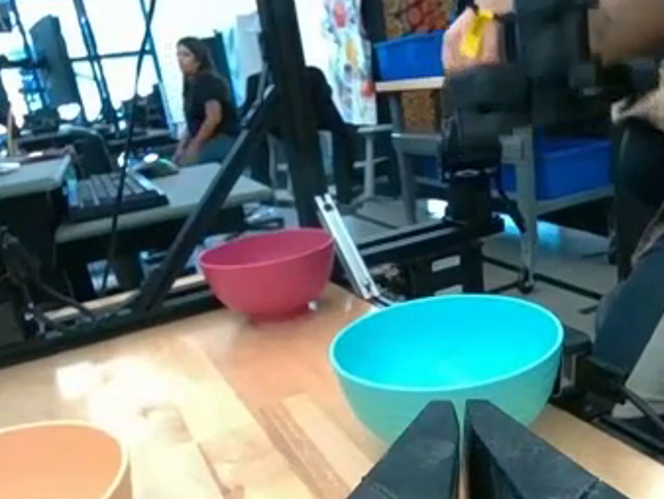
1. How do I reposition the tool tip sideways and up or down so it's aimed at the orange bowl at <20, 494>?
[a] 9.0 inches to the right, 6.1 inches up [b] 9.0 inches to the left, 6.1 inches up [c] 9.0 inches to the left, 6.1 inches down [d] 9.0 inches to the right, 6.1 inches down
[c]
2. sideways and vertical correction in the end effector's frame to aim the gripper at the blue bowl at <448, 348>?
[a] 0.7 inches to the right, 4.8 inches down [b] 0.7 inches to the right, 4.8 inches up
[a]
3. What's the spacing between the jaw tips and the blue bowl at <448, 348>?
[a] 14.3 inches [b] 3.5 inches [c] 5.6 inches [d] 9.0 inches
[a]
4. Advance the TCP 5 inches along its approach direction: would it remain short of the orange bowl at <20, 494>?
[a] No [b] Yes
[b]
